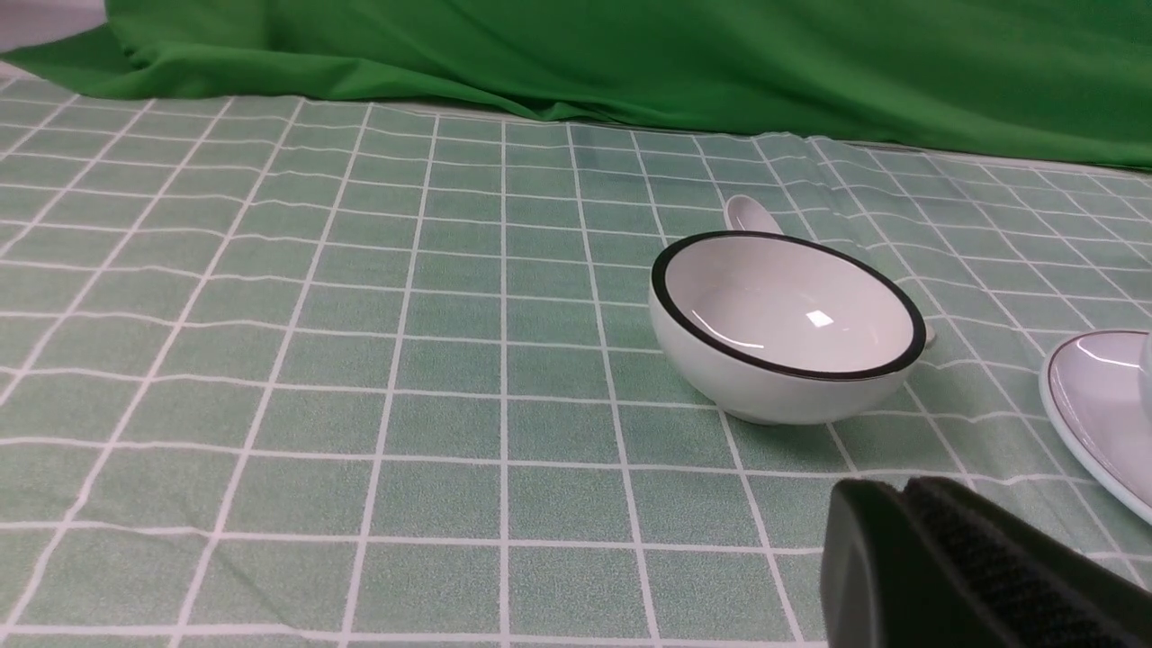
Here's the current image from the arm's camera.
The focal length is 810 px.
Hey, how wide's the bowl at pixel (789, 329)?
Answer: About 11.1 cm across.
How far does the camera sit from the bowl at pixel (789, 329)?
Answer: The bowl at pixel (789, 329) sits about 37.1 cm away.
